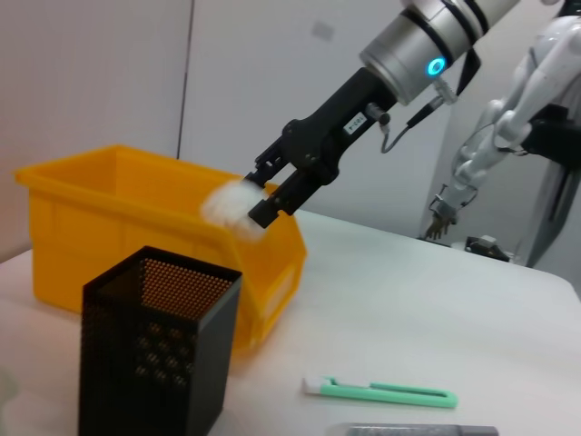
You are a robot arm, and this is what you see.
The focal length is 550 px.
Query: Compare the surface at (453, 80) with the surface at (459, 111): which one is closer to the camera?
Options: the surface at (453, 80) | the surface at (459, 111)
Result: the surface at (453, 80)
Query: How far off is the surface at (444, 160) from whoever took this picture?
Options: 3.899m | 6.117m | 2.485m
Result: 2.485m
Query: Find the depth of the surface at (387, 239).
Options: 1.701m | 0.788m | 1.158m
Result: 0.788m
